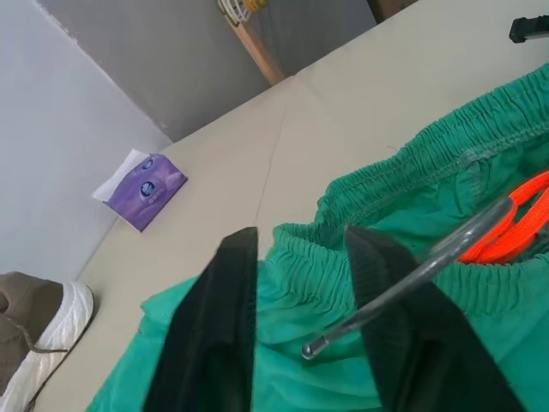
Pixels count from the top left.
Which of the teal-green gathered-waist fabric shorts @ [411, 193] and the beige counter @ [342, 102] is at the greater distance from the camera?
Answer:
The beige counter
Measure the point at [388, 88] to the teal-green gathered-waist fabric shorts @ [411, 193], straight line.
Answer:
238 mm
Depth-wise, the point at [308, 110] or the point at [455, 186]: which comes first?
Answer:
The point at [455, 186]
Taking the point at [448, 148] as the reference, how far behind it is the point at [74, 398] in depth?
Answer:
158 mm
